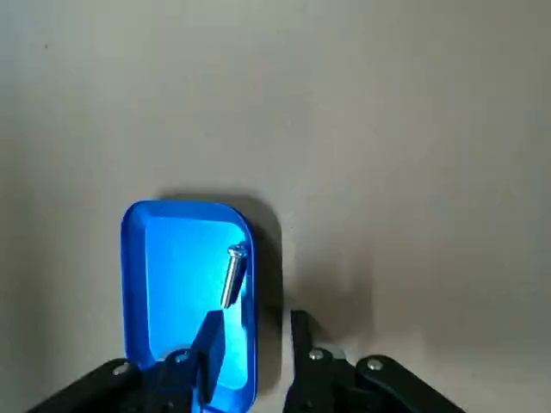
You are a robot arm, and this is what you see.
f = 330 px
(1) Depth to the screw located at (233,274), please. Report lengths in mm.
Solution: approximately 160 mm
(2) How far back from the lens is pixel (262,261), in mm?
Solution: approximately 165 mm
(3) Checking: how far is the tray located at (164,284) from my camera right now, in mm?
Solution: approximately 186 mm
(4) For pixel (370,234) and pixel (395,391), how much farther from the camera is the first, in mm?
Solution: approximately 51 mm
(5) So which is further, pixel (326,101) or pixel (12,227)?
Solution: pixel (12,227)
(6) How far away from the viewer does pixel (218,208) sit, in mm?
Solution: approximately 162 mm
